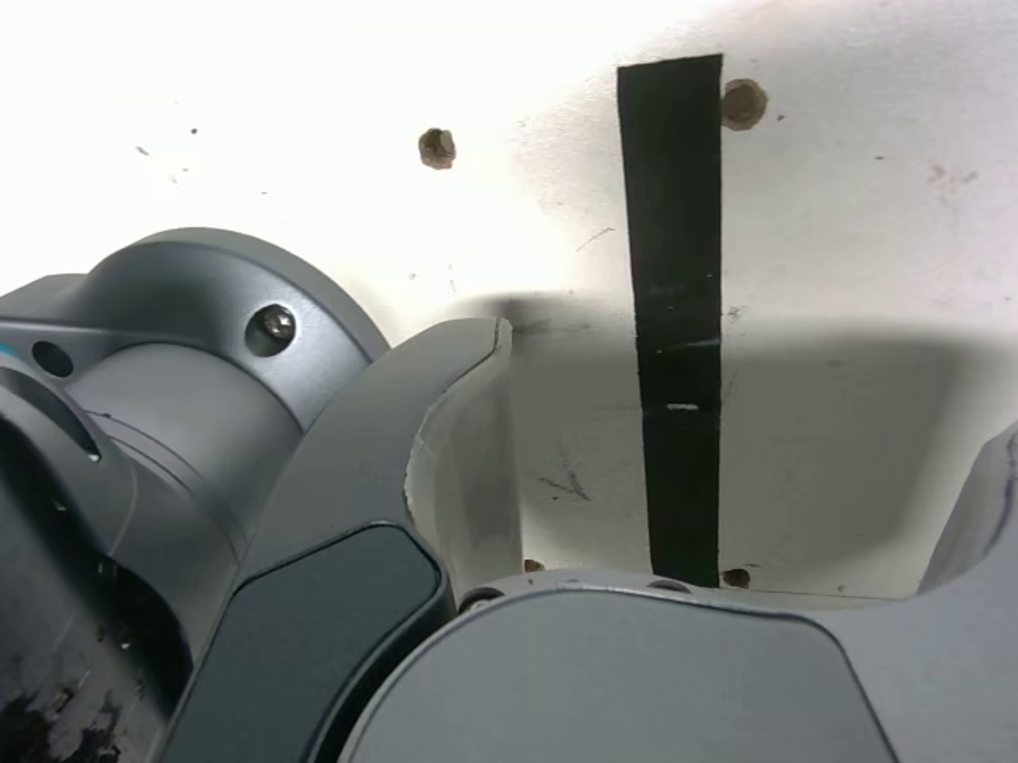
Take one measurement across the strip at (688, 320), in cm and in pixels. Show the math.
Actual size: about 2.0 cm
Edge pixels: (635, 320), (721, 320)
Apparent size = 721 - 635 = 86 px
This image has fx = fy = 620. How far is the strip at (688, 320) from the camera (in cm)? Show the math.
Depth = focal length * actual size / apparent size = 620 * 2.0 / 86 = 14.4 cm
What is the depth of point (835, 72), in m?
0.114
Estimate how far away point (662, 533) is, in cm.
18.5
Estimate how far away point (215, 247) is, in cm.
15.2
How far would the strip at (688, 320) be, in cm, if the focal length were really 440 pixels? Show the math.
Depth = focal length * actual size / apparent size = 440 * 2.0 / 86 = 10.2 cm
